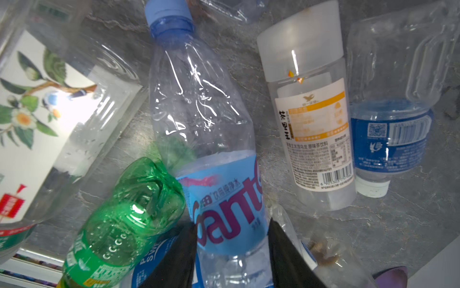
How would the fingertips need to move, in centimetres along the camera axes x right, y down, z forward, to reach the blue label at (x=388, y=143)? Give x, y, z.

(13.0, -4.7, 3.9)

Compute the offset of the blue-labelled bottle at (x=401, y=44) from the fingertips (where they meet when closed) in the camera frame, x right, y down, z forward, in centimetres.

(11.5, -11.0, 1.5)

